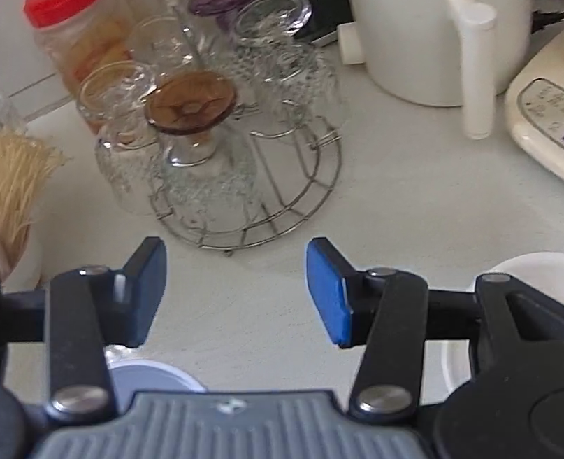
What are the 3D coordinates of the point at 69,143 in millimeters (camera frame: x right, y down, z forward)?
(-235, -91, 534)

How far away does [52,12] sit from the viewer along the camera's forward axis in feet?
1.337

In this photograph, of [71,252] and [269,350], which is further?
[71,252]

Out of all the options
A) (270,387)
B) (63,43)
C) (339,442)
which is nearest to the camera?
(339,442)

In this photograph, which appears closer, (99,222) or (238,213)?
(238,213)

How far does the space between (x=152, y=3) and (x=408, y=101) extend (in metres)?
0.261

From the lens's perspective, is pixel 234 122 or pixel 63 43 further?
pixel 63 43

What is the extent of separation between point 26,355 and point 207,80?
0.266 meters

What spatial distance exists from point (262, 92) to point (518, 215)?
21.2 centimetres

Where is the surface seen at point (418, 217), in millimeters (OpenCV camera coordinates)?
(102, -6, 378)

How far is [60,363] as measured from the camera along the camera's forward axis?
6.6cm

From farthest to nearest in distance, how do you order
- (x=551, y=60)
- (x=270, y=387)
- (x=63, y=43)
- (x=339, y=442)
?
(x=63, y=43)
(x=551, y=60)
(x=270, y=387)
(x=339, y=442)

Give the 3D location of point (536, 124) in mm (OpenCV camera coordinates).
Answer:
(194, -71, 352)

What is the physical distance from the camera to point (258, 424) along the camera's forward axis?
0.058m

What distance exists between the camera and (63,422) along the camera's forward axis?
0.184 ft

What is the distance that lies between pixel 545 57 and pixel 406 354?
0.413 m

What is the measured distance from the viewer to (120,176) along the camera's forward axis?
0.369 metres

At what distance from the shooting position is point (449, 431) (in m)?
0.056

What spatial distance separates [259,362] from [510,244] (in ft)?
0.627

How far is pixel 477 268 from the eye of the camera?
0.342 metres

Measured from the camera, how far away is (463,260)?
349mm

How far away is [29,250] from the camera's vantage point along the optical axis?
14.44 inches

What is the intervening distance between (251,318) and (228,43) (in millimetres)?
201
